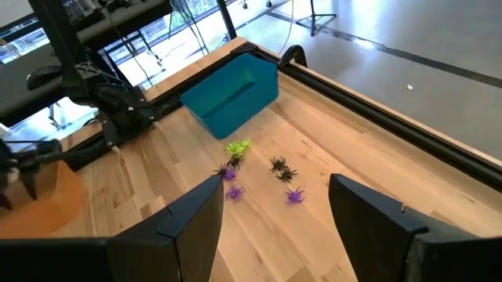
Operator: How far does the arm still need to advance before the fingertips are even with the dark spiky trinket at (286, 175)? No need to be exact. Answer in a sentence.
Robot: Depth-wise, along the approach, the dark spiky trinket at (286, 175) lies in front of the fingers by 27 centimeters.
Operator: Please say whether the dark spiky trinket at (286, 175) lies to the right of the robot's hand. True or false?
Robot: True.
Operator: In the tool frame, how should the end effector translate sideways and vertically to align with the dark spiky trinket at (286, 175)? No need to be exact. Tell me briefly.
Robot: Go 4 centimeters right and 14 centimeters down.
